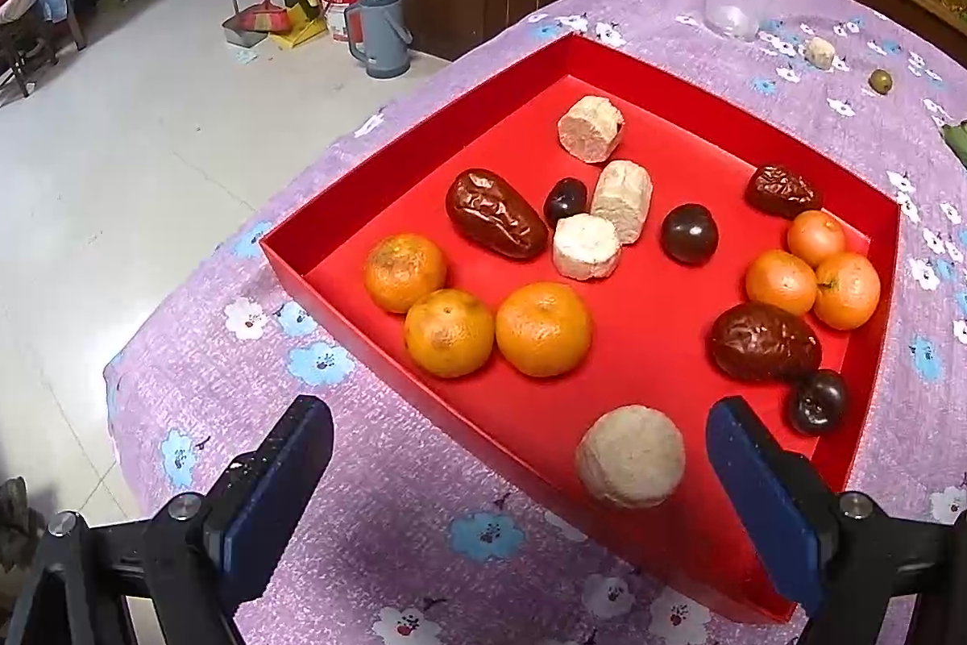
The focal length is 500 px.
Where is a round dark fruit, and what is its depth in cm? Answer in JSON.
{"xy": [690, 232], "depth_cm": 21.7}
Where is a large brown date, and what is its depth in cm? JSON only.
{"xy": [483, 207], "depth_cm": 21.0}
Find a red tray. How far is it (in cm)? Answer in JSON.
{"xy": [699, 145], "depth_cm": 28.5}
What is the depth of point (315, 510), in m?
0.147
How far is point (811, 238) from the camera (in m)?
0.216
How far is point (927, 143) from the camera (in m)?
0.332
